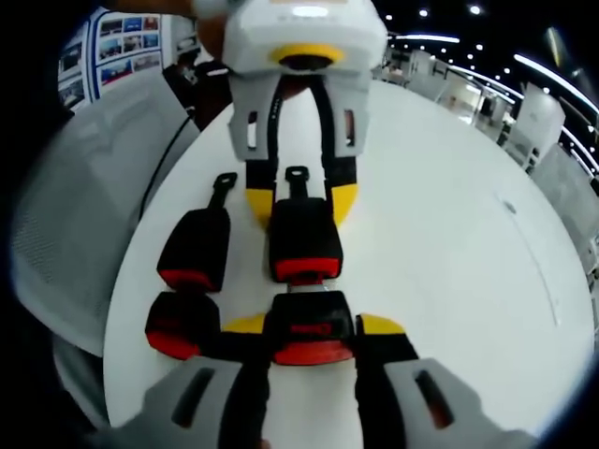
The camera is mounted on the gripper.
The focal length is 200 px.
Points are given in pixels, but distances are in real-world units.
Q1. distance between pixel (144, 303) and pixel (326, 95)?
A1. Roughly 222mm.

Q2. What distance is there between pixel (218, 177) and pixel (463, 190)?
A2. Roughly 374mm.

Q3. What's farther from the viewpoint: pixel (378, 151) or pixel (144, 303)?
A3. Pixel (378, 151).

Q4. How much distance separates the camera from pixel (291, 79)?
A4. Roughly 111mm.

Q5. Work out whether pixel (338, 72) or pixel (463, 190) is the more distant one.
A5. Pixel (463, 190).

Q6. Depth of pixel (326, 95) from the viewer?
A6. Roughly 109mm.

